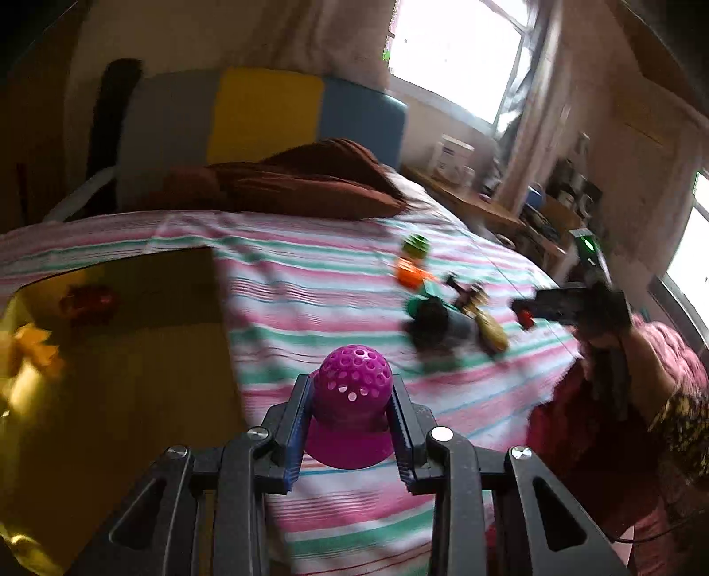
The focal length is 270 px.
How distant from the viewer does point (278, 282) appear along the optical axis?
1.006 ft

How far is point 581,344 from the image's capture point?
0.788 ft

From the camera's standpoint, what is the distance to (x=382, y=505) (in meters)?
0.151

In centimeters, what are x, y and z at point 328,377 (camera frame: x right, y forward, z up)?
(-0.8, 10.1, -2.6)

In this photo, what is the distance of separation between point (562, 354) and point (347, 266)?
1.355ft

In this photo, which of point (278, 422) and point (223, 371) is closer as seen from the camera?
point (278, 422)

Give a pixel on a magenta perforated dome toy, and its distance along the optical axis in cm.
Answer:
(352,403), 9.4 cm

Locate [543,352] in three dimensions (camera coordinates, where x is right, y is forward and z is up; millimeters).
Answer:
(320, 362, -71)

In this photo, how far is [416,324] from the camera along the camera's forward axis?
0.987 feet

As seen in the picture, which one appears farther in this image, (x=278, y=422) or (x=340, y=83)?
(x=340, y=83)

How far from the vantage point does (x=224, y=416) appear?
6.94 inches

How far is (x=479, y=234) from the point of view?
44.42 inches

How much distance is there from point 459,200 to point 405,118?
417mm

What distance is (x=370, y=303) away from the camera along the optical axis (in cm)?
33.3

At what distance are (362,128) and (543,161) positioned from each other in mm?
1535

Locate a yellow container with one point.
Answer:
[111,355]

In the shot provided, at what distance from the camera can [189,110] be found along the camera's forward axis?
2.029ft

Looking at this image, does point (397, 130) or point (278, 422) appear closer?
point (278, 422)

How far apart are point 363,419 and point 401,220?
1.930 ft

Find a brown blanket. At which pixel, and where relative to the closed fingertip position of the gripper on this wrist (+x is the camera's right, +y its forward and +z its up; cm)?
(288,186), offset (-10.8, 31.5, 25.6)
